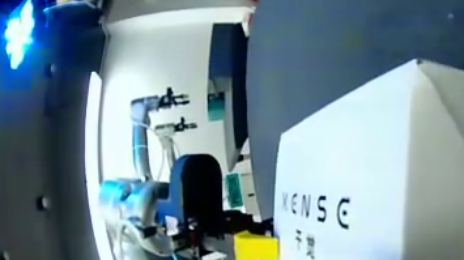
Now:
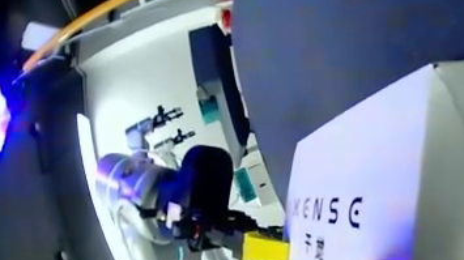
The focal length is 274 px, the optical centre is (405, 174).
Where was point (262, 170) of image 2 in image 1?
[250, 180]
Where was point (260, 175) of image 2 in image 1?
[249, 185]
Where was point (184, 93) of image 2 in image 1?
[195, 83]
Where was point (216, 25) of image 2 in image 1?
[240, 25]
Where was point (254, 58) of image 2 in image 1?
[264, 57]
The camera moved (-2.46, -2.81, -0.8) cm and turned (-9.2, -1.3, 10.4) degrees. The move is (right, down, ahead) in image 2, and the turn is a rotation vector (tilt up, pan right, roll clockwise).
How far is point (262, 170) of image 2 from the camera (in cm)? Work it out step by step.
In image 1: (250, 180)
Lens distortion: too large to triangulate
Depth by eye ≈ 253.7 cm
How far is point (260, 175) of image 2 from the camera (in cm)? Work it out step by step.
In image 1: (249, 185)
Lens distortion: too large to triangulate
Depth by eye ≈ 252.7 cm
